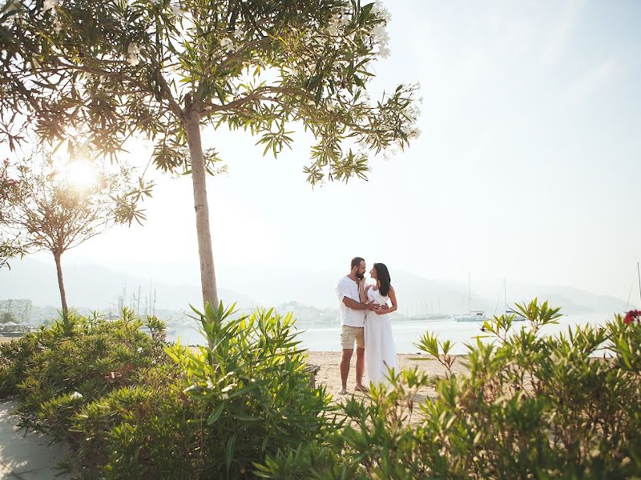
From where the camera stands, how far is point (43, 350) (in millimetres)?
5544

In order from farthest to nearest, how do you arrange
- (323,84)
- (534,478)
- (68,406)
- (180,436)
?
(323,84), (68,406), (180,436), (534,478)

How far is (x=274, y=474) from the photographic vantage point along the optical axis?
1.32m

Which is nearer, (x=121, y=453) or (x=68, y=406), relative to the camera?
(x=121, y=453)

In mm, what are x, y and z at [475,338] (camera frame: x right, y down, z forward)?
(648, 413, 1552)

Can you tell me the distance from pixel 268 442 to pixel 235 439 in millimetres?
168

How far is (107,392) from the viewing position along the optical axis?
349 cm

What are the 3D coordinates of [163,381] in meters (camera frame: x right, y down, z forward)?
(-1.18, 1.07, 2.78)

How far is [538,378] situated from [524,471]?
19.1 inches

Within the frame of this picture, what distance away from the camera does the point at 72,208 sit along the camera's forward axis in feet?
38.7

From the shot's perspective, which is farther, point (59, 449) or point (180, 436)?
point (59, 449)

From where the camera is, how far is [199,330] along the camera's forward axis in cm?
228

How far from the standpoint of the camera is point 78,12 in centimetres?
335

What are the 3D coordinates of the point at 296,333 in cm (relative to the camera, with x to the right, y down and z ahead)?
(-15, 56, 222)

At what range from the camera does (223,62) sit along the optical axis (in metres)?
3.90

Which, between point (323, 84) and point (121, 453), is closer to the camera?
point (121, 453)

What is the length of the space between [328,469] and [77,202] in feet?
43.5

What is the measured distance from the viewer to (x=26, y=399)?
3840 millimetres

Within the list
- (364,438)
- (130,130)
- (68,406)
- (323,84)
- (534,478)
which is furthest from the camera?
(130,130)

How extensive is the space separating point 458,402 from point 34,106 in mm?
4450

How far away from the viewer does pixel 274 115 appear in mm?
5169

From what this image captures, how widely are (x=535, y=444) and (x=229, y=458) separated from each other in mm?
1228

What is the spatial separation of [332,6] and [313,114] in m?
1.30
